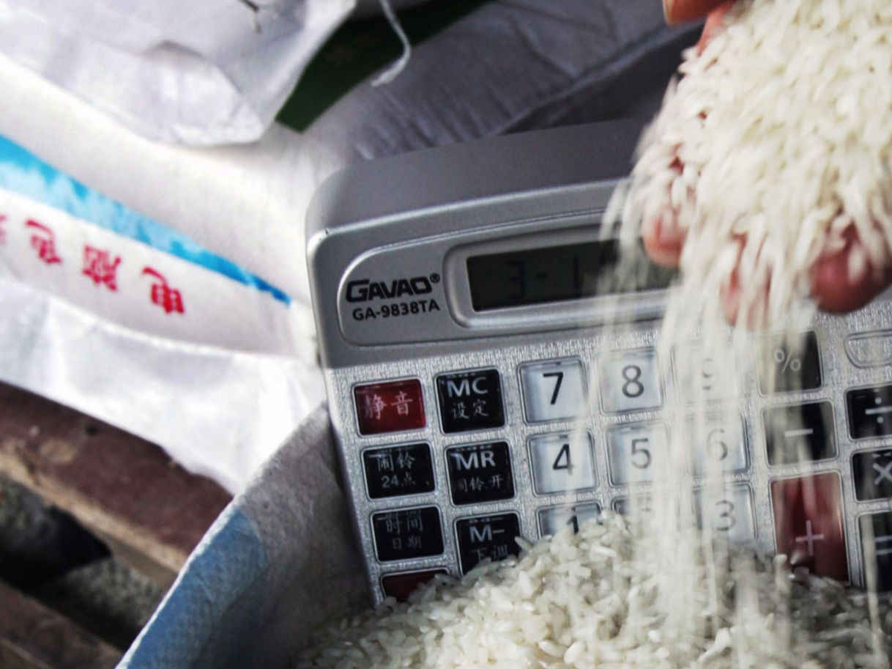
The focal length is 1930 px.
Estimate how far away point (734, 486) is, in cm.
46.6
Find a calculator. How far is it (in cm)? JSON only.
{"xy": [573, 391], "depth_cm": 46.4}
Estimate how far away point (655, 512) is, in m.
0.466
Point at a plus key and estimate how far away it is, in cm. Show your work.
Position in the image: (811, 524)
Edge pixels: (797, 477), (826, 576)
Span in the image = √((826 − 797)² + (576 − 477)²) = 103 px
Real span ≈ 2.5 cm
Distance from the camera = focal length × real span / span in the image = 1930 × 2.5 / 103 = 46.8 cm
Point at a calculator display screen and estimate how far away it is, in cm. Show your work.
Position in the image: (552, 276)
Edge pixels: (469, 281), (671, 272)
Span in the image = √((671 − 469)² + (281 − 272)²) = 202 px
Real span ≈ 4.8 cm
Distance from the camera = focal length × real span / span in the image = 1930 × 4.8 / 202 = 45.9 cm
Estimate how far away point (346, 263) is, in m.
0.447
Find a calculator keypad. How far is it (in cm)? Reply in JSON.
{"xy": [610, 409], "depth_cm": 46.3}
